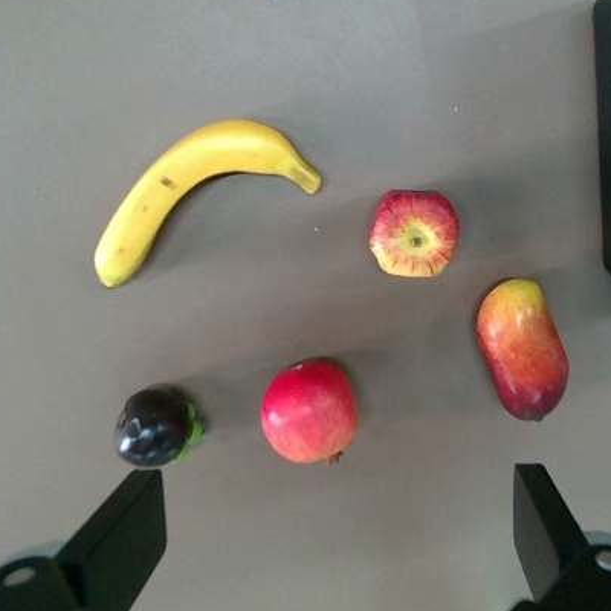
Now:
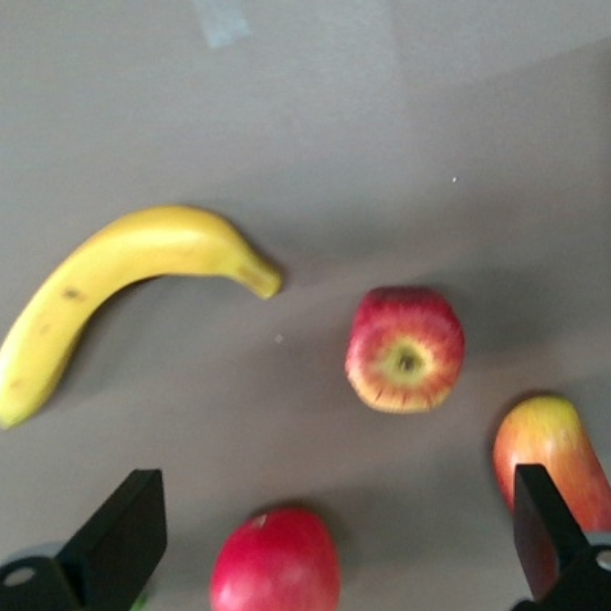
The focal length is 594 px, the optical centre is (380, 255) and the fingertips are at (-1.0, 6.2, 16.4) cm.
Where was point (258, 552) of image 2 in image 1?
[298, 385]
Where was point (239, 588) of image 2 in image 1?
[283, 410]
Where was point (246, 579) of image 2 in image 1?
[289, 404]
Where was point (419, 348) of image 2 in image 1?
[425, 229]
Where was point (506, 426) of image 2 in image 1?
[487, 300]
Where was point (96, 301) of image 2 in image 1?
[183, 190]
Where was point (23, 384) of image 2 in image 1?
[126, 251]
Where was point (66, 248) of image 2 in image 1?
[160, 148]
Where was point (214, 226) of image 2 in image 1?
[273, 136]
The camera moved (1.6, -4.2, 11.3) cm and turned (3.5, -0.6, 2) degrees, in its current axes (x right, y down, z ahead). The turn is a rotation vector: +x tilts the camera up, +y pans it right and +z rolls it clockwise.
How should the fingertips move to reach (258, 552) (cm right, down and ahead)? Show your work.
In image 1: (298, 385)
Lens distortion: small
With the camera's turn undone = (298, 385) rotated by (-3.5, 0.6, -2) degrees = (308, 426)
Parallax in y = 426 − 552 = -126 px
Pixels from centre = 426 − 255 = 171 px
Depth = (focal length × move down − pixels from centre × move ahead) / parallax = (594 × (-4.2) − 171 × 11.3) / (-126) = (-2494.8 − 1932.3) / (-126) = -4427.1 / (-126) = 35.1 cm
Right of the camera ≈ -7.3 cm
Down from the camera ≈ 17.7 cm
Offset = (right, down, depth) − fingertips = (-7.3, 17.7, 35.1) − (-1.0, 6.2, 16.4) = (-6.3, 11.5, 18.7) cm
If I closed now, would that point be between the fingertips? no
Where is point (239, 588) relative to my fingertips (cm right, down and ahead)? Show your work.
In image 1: (283, 410)
Lens distortion: small
With the camera's turn undone = (283, 410) rotated by (-3.5, 0.6, -2) degrees = (294, 452)
Parallax in y = 452 − 588 = -136 px
Pixels from centre = 452 − 255 = 197 px
Depth = (focal length × move down − pixels from centre × move ahead) / parallax = (594 × (-4.2) − 197 × 11.3) / (-136) = (-2494.8 − 2226.1) / (-136) = -4720.9 / (-136) = 34.7 cm
Right of the camera ≈ -8.4 cm
Down from the camera ≈ 19.7 cm
Offset = (right, down, depth) − fingertips = (-8.4, 19.7, 34.7) − (-1.0, 6.2, 16.4) = (-7.4, 13.5, 18.3) cm
If I closed now, would that point be between the fingertips? no
